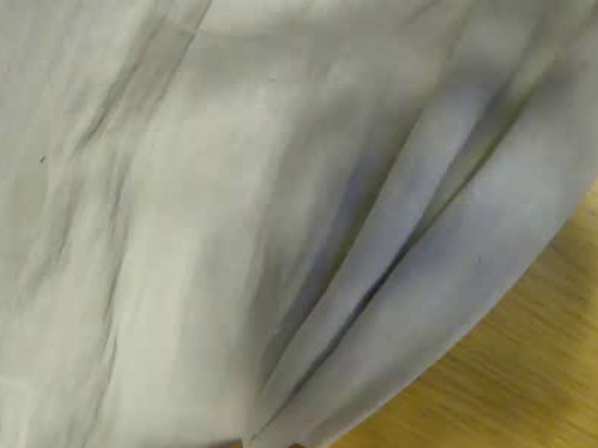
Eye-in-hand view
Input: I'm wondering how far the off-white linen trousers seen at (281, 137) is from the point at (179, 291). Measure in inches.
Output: 2.6
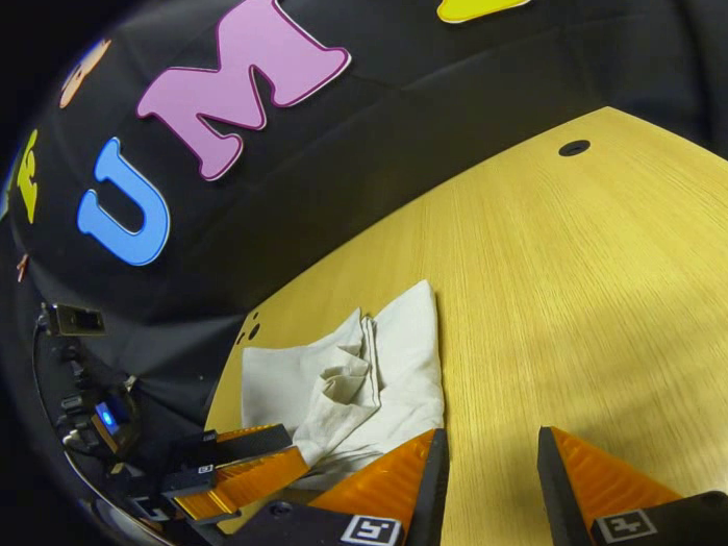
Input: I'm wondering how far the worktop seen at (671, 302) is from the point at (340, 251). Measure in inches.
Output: 26.5
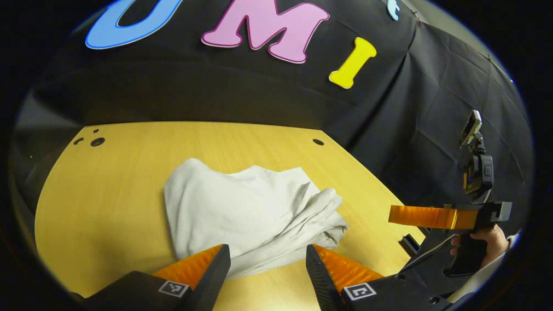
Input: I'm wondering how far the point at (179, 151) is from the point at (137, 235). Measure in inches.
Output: 10.3
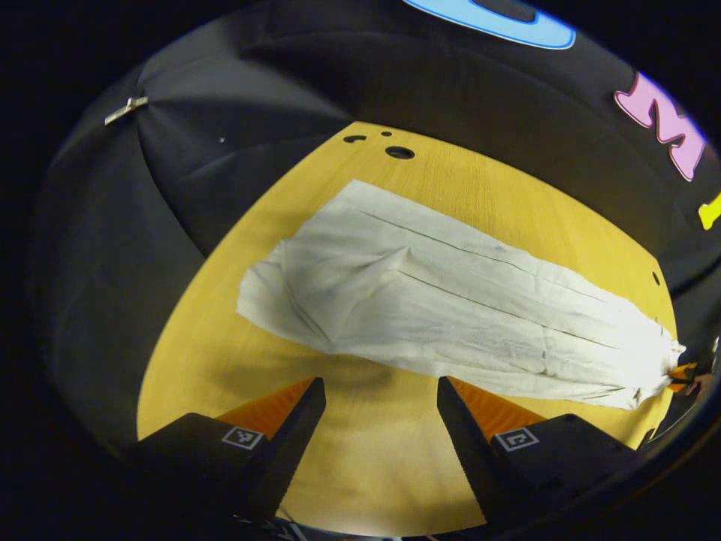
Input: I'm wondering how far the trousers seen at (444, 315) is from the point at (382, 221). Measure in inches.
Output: 5.4
